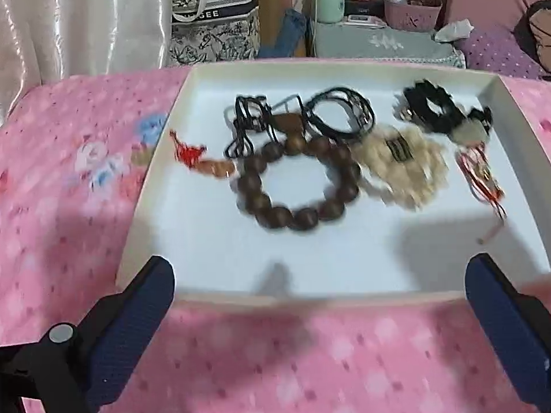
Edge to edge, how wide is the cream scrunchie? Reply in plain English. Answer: Best guess: 3.0 inches.
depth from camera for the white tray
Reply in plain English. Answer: 9.8 inches from the camera.
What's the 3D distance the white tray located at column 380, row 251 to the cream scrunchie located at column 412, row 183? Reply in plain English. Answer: approx 2.4 inches
